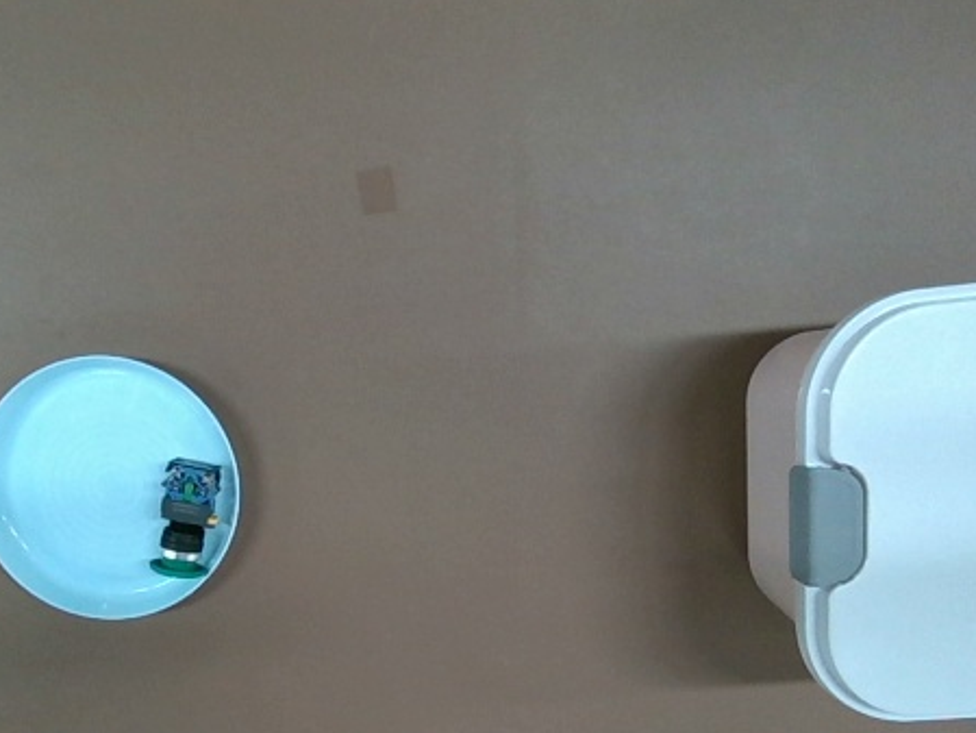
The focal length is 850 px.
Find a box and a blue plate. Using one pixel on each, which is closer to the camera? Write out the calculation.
Box: at (933, 499), depth ≈ 43.9 cm
Blue plate: at (51, 488), depth ≈ 59.4 cm
Comparison: 43.9 < 59.4
Closer: box
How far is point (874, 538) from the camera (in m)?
0.443
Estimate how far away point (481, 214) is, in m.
0.566
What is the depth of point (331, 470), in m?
0.595
